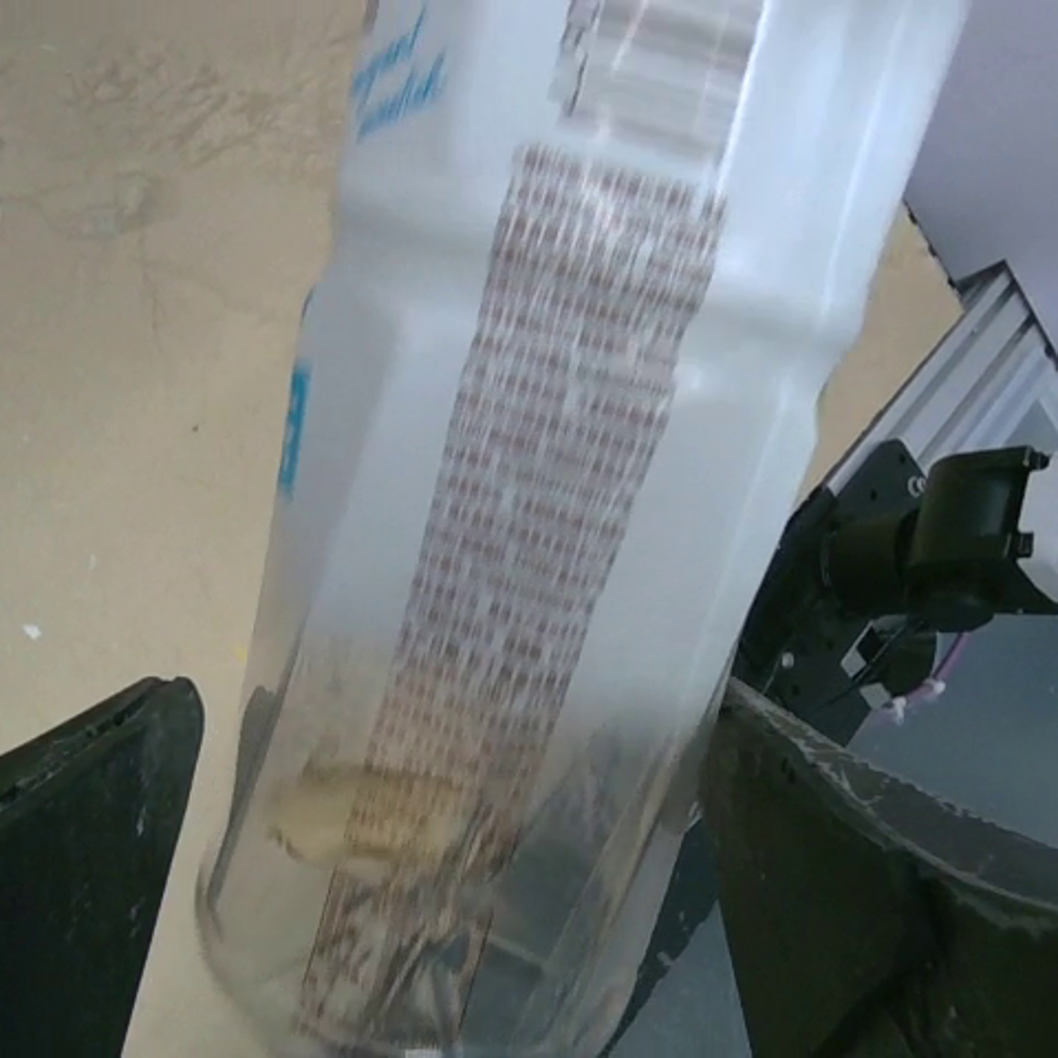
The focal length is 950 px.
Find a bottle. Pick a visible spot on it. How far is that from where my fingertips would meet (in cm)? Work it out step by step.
Where the fingertips would meet: at (442, 693), depth ≈ 14.8 cm
Bottle: at (629, 159), depth ≈ 9.7 cm
Ahead = object depth - fingertip depth = 9.7 - 14.8 = -5.1 cm
Right of the fingertips ≈ 2.2 cm
Down from the fingertips ≈ -6.3 cm
Distance = sqrt(ahead^2 + right^2 + down^2) = sqrt((-5.1)^2 + 2.2^2 + (-6.3)^2) = 8.4 cm
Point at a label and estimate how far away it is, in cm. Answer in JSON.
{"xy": [395, 89], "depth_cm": 9.9}
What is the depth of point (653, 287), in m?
0.100
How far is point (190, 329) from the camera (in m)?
0.440
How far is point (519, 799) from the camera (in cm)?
12.2
